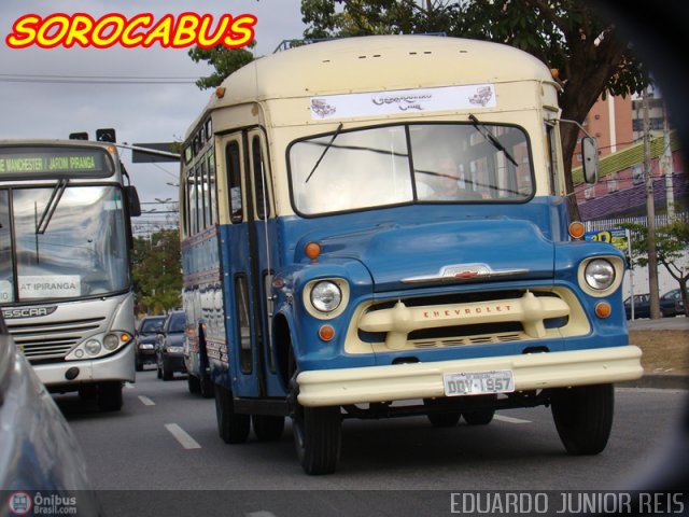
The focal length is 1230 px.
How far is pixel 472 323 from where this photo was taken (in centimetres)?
784

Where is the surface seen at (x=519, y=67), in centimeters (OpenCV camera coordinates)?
(135, -148, 949)

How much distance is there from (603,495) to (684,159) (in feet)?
7.43

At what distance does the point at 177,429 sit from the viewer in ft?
43.5

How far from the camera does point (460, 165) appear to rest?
30.0 ft

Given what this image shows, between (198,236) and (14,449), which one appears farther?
(198,236)

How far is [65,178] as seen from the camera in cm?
1593

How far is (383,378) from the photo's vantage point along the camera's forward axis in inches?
298

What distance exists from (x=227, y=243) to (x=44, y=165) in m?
6.45

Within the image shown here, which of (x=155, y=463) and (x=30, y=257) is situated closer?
(x=155, y=463)

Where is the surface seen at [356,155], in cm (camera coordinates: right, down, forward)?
(9, -76, 907)

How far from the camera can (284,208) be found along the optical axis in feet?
29.8

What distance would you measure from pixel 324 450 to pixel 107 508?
4.81ft

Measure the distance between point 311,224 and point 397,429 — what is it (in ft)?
11.0

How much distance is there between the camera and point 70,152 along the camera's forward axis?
16.1 metres

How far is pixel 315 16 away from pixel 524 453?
17.0 m

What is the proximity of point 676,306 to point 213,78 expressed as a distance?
1037 inches

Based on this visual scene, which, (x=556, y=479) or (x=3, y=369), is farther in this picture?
(x=556, y=479)

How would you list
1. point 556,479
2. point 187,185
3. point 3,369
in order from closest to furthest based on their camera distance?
point 3,369 < point 556,479 < point 187,185

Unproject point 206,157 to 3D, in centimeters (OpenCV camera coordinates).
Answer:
(-129, -94, 1141)

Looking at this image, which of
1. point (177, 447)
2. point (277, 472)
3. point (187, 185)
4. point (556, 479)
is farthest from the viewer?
point (187, 185)

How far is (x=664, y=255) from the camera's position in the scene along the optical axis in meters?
42.1

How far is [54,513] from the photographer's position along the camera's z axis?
2727 millimetres
